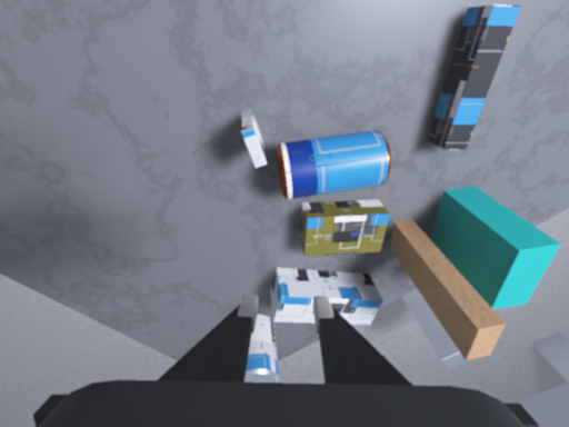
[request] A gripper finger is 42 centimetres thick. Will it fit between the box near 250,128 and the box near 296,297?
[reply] nope
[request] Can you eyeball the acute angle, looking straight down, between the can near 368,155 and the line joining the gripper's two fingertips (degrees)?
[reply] 6 deg
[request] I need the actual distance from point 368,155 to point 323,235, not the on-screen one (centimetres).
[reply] 13 centimetres
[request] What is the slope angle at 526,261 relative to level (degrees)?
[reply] 0 deg
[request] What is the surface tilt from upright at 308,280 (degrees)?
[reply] 0 deg
